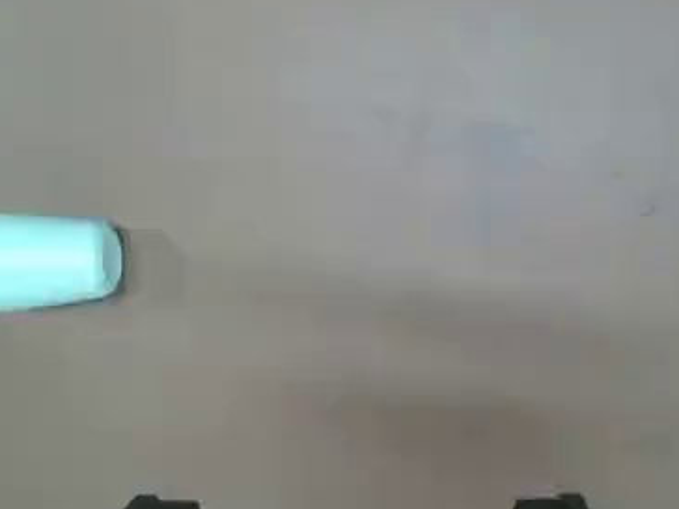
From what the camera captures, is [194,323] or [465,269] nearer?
[465,269]

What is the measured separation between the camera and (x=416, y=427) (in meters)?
0.563

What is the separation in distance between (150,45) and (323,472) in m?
0.359

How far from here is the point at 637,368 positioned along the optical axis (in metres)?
0.531

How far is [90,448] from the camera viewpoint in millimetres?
609

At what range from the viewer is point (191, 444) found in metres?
0.595

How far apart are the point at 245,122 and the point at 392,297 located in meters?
0.175

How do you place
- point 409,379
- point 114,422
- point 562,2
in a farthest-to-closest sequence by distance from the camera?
point 114,422 > point 409,379 > point 562,2

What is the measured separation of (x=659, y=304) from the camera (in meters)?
0.524

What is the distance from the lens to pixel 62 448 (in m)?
0.613

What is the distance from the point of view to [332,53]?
1.795 feet

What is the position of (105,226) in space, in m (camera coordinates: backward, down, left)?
(-0.555, -0.020, 0.172)

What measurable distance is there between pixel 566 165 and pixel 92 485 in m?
0.463

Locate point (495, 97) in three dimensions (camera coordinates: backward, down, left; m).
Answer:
(-0.531, -0.116, -0.116)

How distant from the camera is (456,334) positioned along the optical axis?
551 mm

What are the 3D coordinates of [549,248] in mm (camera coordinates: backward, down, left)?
(-534, -4, -159)

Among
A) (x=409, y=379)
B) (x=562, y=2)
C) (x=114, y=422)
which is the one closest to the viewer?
(x=562, y=2)

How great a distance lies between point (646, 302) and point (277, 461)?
0.316m

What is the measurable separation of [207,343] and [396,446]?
0.560ft

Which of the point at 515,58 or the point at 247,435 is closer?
the point at 515,58

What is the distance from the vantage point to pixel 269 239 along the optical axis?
1.863 feet

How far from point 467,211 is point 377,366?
0.456 ft
